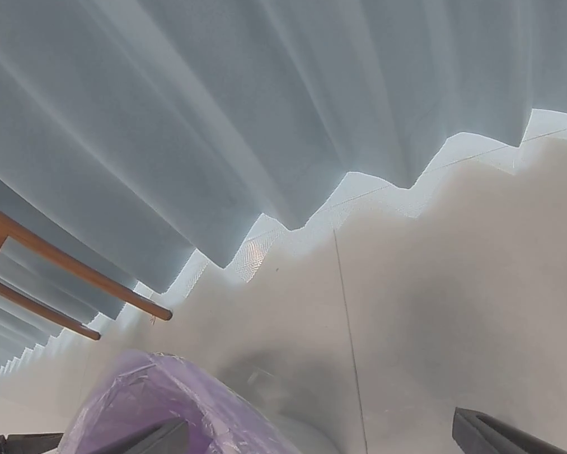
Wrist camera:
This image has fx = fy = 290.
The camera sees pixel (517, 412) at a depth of twenty-one centimetres.
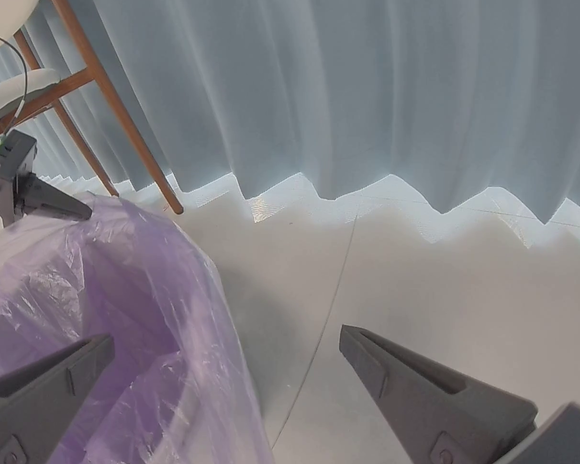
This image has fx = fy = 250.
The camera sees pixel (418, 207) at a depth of forty-eight centimetres.
